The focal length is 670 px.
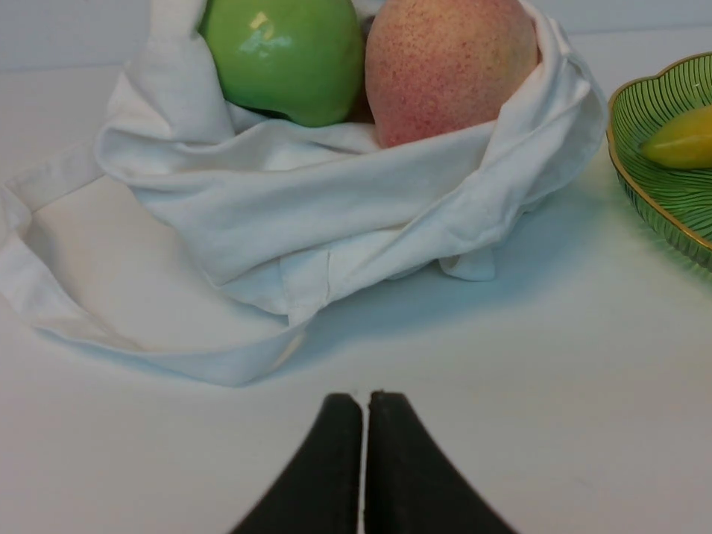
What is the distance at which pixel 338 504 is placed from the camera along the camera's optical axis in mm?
79

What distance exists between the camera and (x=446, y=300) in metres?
0.337

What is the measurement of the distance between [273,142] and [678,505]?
21.8cm

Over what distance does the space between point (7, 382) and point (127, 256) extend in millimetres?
94

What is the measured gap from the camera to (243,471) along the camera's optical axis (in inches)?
10.56

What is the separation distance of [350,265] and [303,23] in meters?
0.101

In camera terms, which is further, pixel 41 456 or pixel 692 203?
pixel 692 203

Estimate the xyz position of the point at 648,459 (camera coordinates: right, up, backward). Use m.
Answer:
(0.116, -0.076, -0.268)

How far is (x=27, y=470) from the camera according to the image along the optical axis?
271mm

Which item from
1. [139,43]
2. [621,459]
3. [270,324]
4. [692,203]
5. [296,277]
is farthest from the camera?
[139,43]

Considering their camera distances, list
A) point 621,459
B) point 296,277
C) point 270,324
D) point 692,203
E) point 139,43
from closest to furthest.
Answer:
point 621,459
point 296,277
point 270,324
point 692,203
point 139,43

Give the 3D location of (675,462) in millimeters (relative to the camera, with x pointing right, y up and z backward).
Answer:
(126, -77, -267)

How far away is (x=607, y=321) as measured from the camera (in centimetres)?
32.4

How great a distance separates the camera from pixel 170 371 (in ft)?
1.017

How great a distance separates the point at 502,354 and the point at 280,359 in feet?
0.335

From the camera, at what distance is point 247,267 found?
0.950 ft

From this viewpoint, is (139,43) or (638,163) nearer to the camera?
(638,163)

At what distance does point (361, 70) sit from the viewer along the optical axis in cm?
30.1

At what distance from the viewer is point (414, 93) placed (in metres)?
0.277

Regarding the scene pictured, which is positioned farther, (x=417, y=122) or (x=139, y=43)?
(x=139, y=43)

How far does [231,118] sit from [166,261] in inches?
4.42

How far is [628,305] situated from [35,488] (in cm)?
27.7

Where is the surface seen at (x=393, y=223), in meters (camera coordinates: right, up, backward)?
(0.016, 0.019, -0.286)
